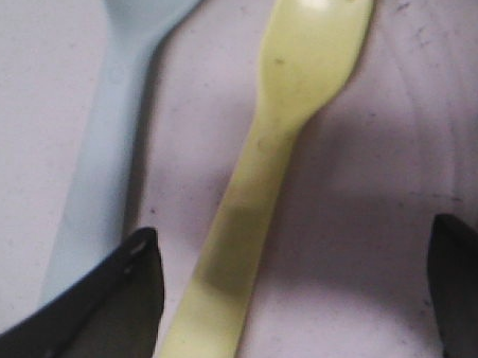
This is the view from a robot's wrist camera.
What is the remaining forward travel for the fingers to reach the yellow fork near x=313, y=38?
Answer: 3 cm.
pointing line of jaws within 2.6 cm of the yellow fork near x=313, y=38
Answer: No.
